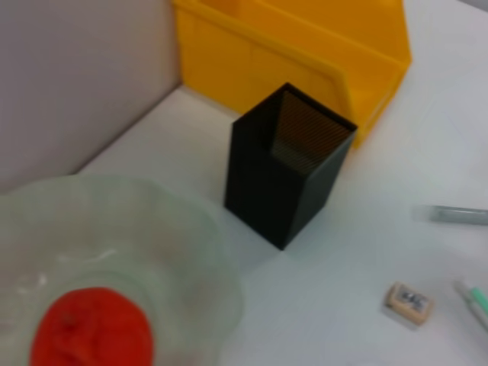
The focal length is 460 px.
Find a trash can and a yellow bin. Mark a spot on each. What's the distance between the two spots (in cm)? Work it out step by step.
Trash can: pixel (290, 144), depth ≈ 42.3 cm
Yellow bin: pixel (343, 51), depth ≈ 51.2 cm
Gap in the image plane ≈ 12.8 cm
Depth gap = 51.2 − 42.3 = 8.9 cm
Distance = √(gap in the image plane² + depth gap²) = √(12.8² + 8.9²) = 15.6 cm
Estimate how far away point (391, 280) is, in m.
0.406
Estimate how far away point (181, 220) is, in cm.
37.9
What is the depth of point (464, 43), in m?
0.626
